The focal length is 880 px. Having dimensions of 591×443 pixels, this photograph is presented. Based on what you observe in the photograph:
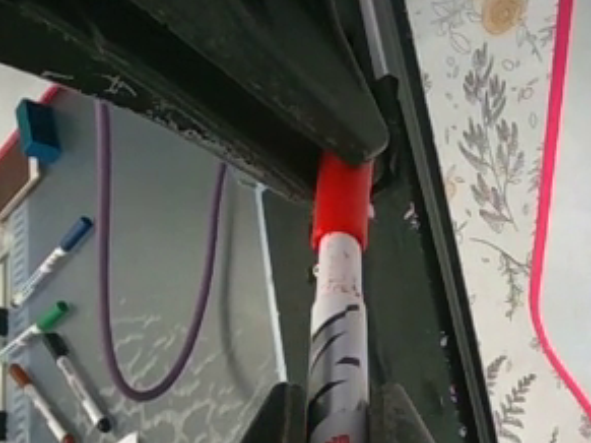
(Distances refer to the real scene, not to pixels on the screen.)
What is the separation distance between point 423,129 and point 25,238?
0.51 meters

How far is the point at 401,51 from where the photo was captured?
543 mm

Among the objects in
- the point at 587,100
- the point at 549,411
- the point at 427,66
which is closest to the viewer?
the point at 587,100

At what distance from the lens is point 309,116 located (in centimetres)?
17.6

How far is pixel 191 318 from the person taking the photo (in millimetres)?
639

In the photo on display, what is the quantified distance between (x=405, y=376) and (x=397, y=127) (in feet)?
0.49

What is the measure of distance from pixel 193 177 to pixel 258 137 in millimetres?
505

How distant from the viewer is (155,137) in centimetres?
74.2

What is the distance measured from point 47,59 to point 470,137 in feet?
1.15

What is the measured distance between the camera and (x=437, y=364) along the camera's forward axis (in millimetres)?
459

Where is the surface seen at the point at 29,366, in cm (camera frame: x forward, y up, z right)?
(80.5, -13.3, -24.1)

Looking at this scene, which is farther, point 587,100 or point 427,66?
point 427,66

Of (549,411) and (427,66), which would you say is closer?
(549,411)

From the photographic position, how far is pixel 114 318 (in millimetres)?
723

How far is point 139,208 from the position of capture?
735 mm

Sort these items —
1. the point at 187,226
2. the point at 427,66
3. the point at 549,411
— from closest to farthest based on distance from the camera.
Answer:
the point at 549,411 < the point at 427,66 < the point at 187,226

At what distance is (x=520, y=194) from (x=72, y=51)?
0.32 metres

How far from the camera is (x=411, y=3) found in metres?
0.55

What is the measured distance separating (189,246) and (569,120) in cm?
41.0

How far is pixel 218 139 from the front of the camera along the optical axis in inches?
7.07

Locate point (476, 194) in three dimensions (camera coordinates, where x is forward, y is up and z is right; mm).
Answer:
(469, 14, 97)

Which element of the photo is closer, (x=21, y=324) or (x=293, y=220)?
(x=293, y=220)

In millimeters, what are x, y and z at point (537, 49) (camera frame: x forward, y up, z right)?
(462, 89, 127)
